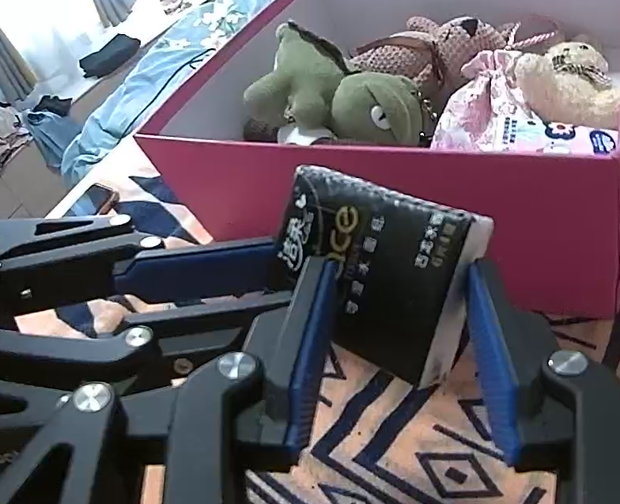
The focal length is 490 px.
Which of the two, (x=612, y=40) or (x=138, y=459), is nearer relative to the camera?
(x=138, y=459)

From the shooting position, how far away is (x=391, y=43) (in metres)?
0.331

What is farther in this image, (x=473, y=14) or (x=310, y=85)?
(x=473, y=14)

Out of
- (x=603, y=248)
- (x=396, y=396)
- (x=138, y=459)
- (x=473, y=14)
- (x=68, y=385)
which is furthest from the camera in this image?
(x=473, y=14)

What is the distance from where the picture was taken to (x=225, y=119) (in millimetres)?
370

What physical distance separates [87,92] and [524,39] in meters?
2.212

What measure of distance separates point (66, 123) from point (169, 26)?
2.482 feet

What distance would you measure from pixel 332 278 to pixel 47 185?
7.360 feet

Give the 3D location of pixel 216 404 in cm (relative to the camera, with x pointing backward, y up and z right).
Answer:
(-7.8, -2.6, -1.6)

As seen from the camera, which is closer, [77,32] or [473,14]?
[473,14]

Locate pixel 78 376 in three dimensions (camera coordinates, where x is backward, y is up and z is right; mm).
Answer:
(-108, -33, -57)

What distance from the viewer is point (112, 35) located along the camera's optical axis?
228.1cm

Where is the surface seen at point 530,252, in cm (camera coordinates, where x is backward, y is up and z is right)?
(-18.5, -0.3, 8.9)

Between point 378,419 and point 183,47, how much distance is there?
114.1 cm

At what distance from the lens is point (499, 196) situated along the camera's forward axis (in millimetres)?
167

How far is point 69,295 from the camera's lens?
0.535 feet

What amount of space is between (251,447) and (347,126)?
0.259 metres

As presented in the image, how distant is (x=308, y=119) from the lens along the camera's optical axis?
12.29 inches

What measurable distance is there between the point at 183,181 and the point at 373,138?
128 millimetres

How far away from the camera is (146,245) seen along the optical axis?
6.49 inches

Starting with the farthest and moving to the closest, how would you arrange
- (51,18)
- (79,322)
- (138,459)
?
(51,18), (79,322), (138,459)

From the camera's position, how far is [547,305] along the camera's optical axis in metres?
0.213

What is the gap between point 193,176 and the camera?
0.975ft
